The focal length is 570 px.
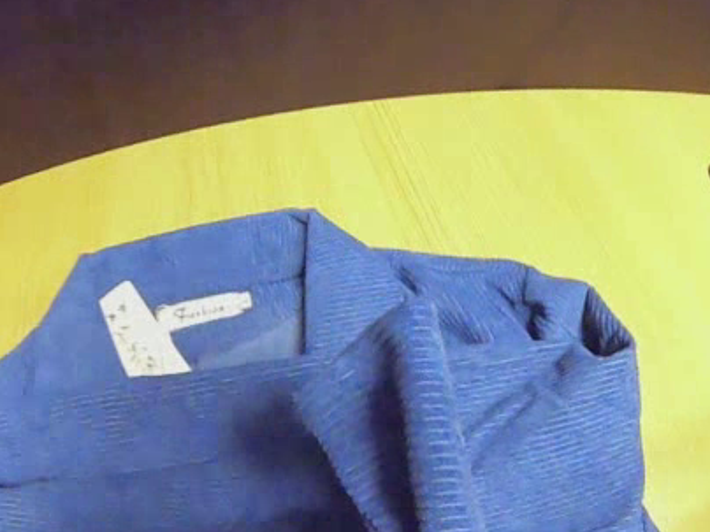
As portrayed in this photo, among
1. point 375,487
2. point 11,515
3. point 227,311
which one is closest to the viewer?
point 375,487

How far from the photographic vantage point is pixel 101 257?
342 mm

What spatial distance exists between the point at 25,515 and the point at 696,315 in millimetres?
449

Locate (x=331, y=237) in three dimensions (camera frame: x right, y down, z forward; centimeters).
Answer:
(-1.5, -2.0, 34.8)

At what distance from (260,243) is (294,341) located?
0.251 ft

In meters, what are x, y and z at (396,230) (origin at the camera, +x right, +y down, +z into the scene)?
(0.027, -0.027, 0.376)

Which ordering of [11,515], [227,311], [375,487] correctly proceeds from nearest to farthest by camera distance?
[375,487] → [11,515] → [227,311]

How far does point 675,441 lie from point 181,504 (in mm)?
288

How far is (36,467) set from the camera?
258 millimetres

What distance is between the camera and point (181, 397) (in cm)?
27.9

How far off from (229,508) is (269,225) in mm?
193

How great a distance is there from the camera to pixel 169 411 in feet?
0.905

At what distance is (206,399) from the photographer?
0.280 metres

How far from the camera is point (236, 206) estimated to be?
0.386 meters

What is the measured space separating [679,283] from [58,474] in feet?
1.394

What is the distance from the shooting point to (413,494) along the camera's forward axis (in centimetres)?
12.5

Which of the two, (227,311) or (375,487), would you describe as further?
(227,311)

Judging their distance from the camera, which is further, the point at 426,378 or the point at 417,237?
the point at 417,237

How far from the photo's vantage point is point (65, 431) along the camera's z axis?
0.269 m

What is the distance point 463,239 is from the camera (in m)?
0.373

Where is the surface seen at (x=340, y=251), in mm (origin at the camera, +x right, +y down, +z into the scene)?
(-9, -10, 343)

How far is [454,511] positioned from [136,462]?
0.209 metres
